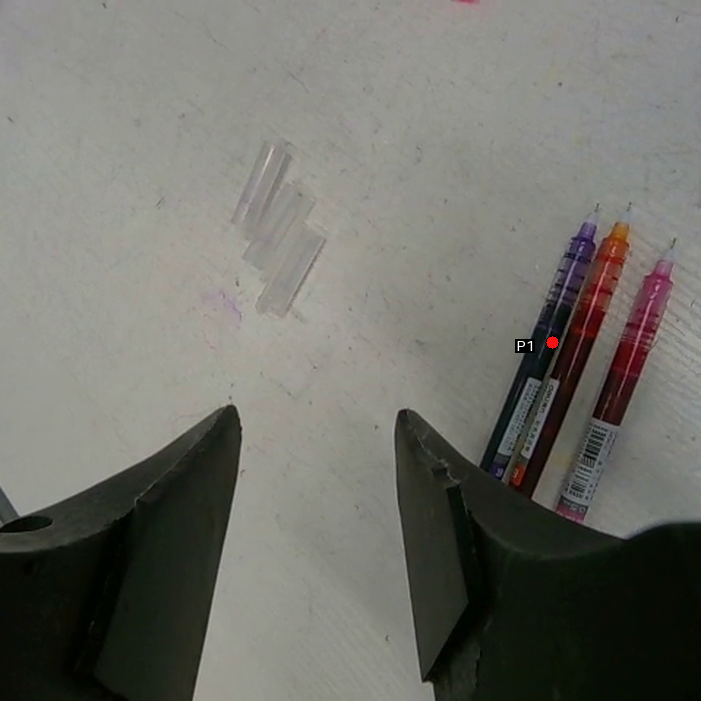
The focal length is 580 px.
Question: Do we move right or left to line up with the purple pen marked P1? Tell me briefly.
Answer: Pretty sure it's right.

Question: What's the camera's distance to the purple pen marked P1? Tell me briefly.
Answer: Depth: 20 cm.

